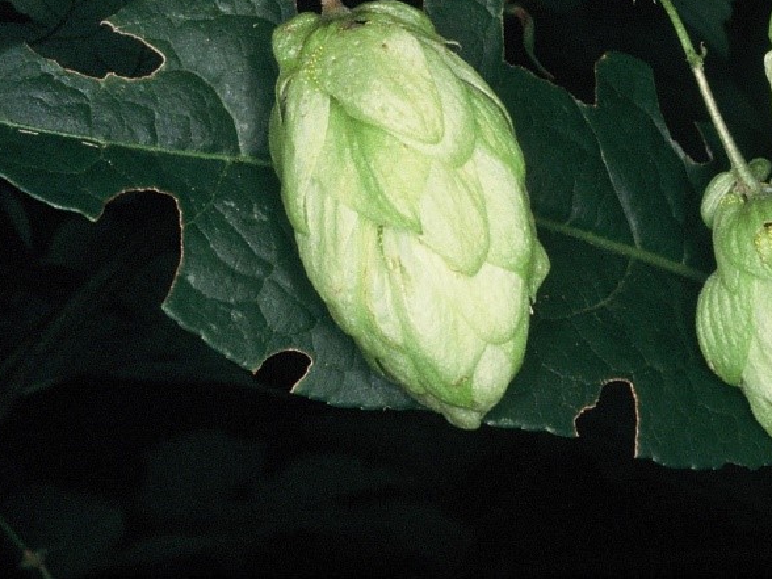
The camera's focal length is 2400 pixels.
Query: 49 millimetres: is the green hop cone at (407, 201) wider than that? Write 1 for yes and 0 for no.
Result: 0
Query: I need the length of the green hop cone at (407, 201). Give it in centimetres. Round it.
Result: Approximately 4 centimetres
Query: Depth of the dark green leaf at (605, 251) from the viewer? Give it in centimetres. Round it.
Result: Approximately 24 centimetres
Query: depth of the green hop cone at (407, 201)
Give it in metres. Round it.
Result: Approximately 0.20 metres
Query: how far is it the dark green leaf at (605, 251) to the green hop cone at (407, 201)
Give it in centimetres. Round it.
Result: Approximately 4 centimetres
